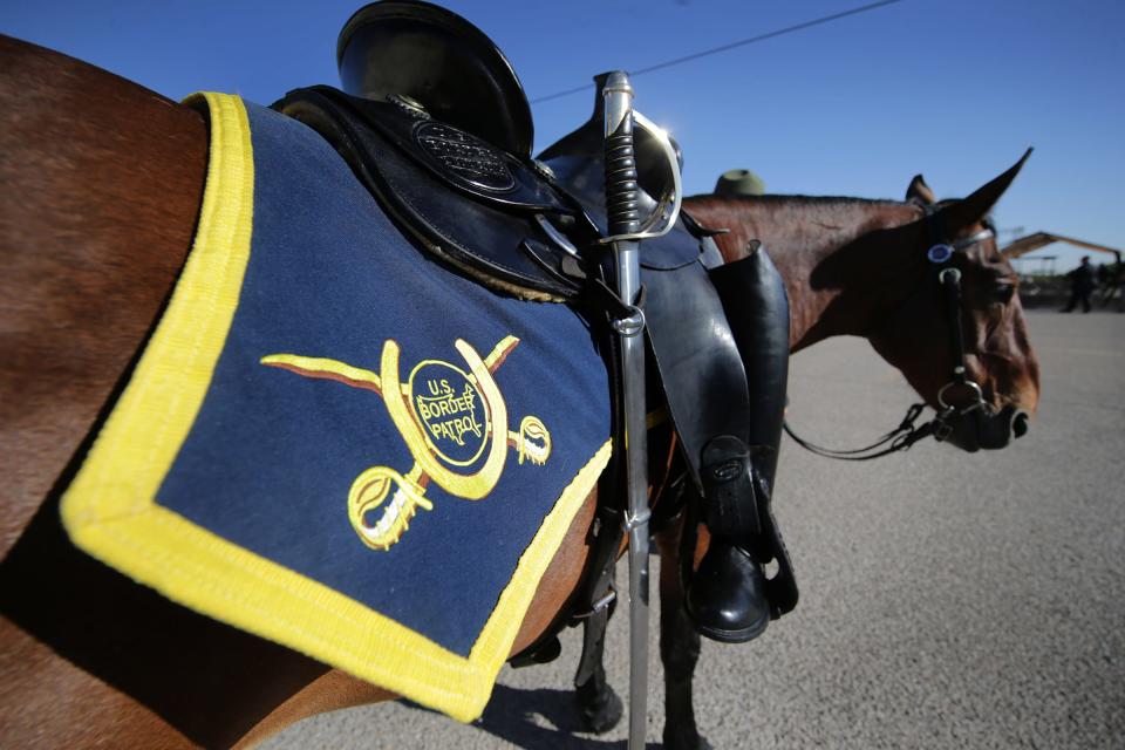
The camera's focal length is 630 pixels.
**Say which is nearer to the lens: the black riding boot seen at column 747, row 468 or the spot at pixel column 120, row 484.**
the spot at pixel column 120, row 484

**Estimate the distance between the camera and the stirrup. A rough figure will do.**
31 inches

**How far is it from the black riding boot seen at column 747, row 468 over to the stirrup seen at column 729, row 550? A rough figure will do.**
4 inches

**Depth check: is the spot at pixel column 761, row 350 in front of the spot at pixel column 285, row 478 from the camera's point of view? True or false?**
false

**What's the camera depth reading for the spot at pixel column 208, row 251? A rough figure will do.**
15 inches

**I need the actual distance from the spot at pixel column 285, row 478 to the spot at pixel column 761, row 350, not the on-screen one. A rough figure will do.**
24 inches

